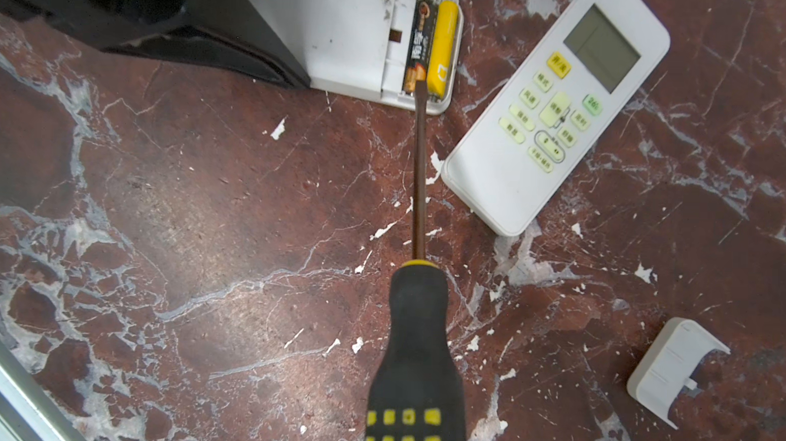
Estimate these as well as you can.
Q: How much jaw opening does the white remote located at (604, 45) require? (Unit: mm) Reply in plain English.
A: roughly 54 millimetres
Q: longest dimension the white remote located at (604, 45)
(Unit: mm) Reply in plain English.
A: About 134 millimetres.
Q: Estimate the distance between the camera and the white remote located at (604, 45). (Unit: mm) Reply in plain English.
A: Close to 178 millimetres.
